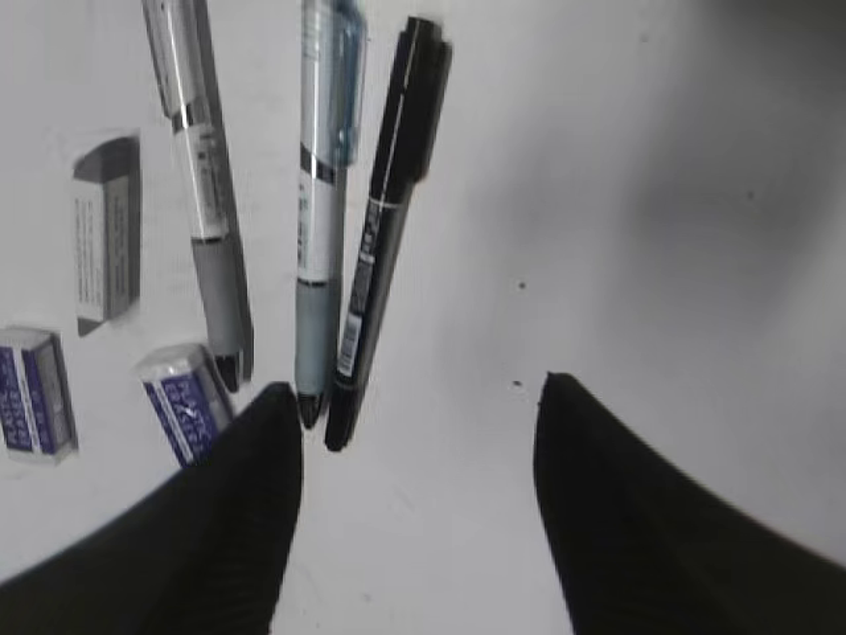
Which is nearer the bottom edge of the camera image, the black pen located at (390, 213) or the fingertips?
The fingertips
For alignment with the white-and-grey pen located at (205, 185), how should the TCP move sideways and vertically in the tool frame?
6.0 cm to the left and 2.4 cm up
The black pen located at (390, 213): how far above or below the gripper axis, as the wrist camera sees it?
1.7 cm up
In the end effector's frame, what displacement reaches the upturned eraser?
9.0 cm to the left, 1.0 cm up and 8.7 cm forward
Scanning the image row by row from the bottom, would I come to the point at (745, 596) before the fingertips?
Yes
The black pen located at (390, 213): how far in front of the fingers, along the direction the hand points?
Roughly 8.0 cm
